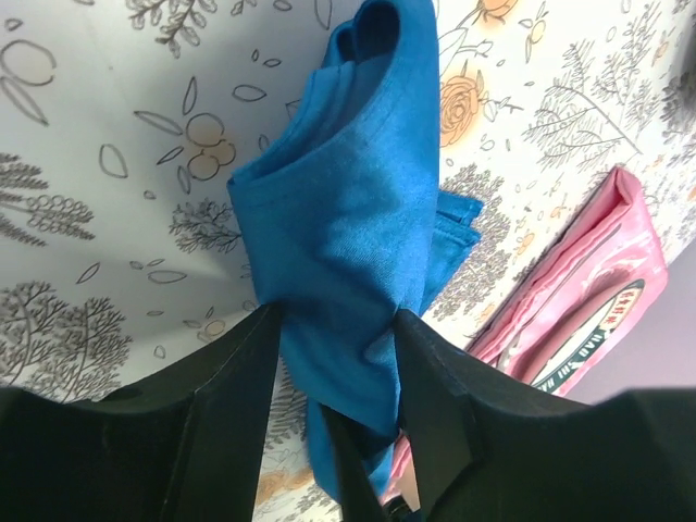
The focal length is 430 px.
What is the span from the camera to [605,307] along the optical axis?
501mm

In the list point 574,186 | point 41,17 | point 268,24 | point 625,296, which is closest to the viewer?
point 41,17

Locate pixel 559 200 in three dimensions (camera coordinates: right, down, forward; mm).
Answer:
(134, -39, 258)

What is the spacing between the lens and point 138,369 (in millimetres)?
141

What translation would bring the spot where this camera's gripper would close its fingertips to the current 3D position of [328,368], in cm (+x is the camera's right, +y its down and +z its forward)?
(-0.3, 2.1, 1.3)

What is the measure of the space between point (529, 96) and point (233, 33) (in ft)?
0.43

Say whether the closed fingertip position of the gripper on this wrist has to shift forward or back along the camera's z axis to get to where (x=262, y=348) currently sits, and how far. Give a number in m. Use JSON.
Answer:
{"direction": "back", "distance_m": 0.030}

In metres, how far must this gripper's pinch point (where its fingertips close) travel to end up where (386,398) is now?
0.05

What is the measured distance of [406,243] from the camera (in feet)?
0.44

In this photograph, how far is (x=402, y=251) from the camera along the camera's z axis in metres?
0.14

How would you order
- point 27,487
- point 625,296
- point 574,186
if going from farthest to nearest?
point 625,296, point 574,186, point 27,487

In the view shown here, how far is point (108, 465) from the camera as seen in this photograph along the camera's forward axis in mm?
48

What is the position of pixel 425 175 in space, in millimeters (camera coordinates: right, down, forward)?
(26, -26, 126)

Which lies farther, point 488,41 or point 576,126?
point 576,126

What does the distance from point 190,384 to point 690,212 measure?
24.56 inches

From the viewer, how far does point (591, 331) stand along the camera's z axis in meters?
0.53

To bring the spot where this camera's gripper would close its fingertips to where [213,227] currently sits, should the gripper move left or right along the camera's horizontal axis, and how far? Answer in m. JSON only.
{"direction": "left", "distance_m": 0.035}

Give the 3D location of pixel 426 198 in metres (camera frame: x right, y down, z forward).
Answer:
(0.027, -0.020, 0.131)

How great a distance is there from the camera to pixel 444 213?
18.3cm

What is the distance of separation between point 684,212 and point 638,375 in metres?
0.32

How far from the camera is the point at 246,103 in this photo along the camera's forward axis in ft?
0.35

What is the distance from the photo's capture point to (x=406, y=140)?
116mm

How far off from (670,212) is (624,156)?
238 mm

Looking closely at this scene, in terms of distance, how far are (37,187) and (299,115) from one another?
0.204 ft

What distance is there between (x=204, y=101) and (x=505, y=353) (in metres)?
0.33

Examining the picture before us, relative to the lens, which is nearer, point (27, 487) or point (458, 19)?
point (27, 487)

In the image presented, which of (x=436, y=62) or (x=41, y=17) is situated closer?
(x=41, y=17)
